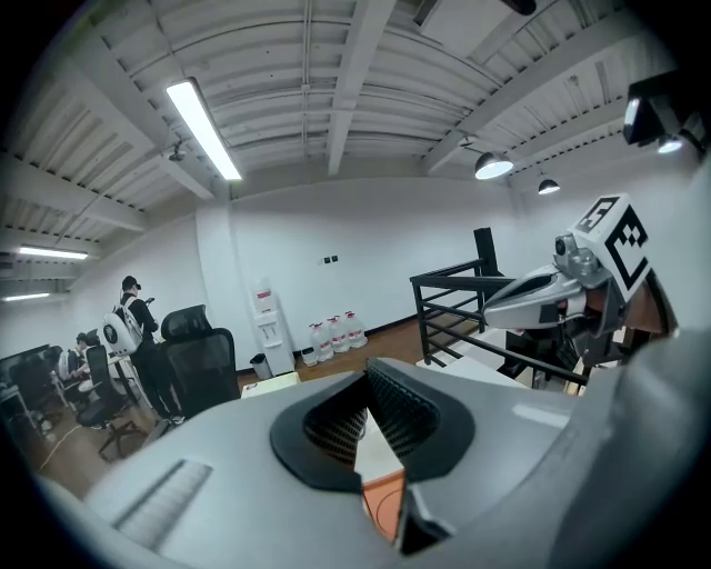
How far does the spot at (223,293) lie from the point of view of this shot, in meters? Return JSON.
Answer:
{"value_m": 1.79}
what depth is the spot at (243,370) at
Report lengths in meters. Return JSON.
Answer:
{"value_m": 1.88}
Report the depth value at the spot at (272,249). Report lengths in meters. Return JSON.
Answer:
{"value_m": 2.07}
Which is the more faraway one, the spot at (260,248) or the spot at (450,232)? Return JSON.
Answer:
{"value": "spot at (450,232)"}
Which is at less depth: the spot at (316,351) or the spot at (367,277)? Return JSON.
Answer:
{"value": "spot at (316,351)"}
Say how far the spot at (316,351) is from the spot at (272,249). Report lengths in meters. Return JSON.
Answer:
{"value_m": 1.46}
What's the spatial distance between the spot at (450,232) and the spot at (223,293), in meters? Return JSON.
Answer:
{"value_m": 3.58}
